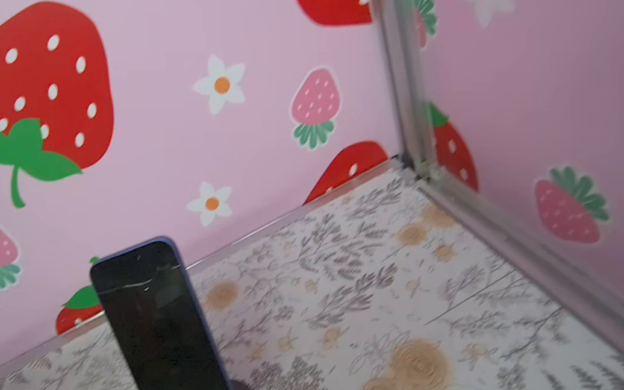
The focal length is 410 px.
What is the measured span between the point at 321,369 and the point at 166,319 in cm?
16.0

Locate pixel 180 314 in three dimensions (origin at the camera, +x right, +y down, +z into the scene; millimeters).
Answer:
(-98, 83, 288)

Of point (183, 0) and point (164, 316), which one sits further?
point (183, 0)

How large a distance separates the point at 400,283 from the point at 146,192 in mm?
306

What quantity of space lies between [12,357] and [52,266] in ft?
0.541

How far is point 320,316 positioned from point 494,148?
24.2cm

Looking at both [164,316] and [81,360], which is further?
[81,360]

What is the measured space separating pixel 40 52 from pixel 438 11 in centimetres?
40.7

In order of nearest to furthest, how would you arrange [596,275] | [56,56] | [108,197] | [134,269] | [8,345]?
[134,269] → [56,56] → [596,275] → [108,197] → [8,345]

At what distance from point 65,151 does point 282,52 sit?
10.80 inches

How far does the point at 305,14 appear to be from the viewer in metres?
0.466

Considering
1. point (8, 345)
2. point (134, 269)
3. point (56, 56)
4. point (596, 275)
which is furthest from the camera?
point (8, 345)

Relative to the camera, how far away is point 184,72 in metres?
0.437

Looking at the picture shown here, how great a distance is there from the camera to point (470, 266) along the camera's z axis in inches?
16.77

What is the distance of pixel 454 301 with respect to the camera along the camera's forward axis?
0.404 m

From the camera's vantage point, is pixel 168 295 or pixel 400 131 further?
pixel 400 131

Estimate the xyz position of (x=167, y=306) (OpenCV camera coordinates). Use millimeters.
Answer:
(-108, 78, 286)

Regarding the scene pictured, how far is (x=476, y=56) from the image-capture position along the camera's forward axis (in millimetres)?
430

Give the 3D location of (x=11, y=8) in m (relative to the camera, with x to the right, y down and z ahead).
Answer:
(-0.292, -0.172, 0.339)

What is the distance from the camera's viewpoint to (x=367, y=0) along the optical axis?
488mm

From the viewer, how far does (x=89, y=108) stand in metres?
0.409

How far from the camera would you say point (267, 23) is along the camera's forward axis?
0.451 m

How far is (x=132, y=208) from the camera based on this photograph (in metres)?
0.483
